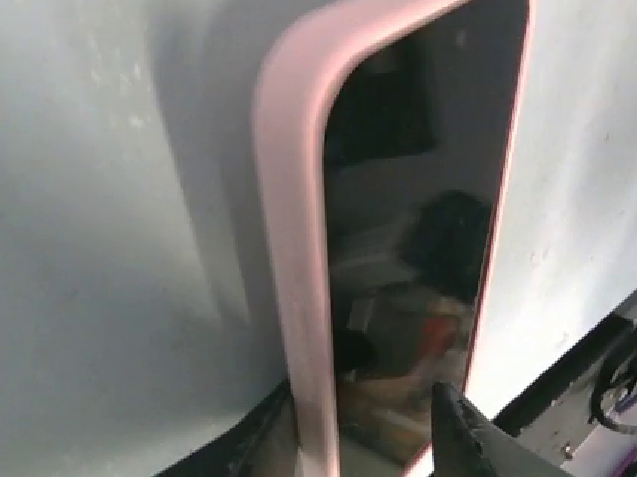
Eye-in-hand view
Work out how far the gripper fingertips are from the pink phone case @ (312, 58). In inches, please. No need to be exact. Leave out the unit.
3
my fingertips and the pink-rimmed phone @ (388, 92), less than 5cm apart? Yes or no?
No.
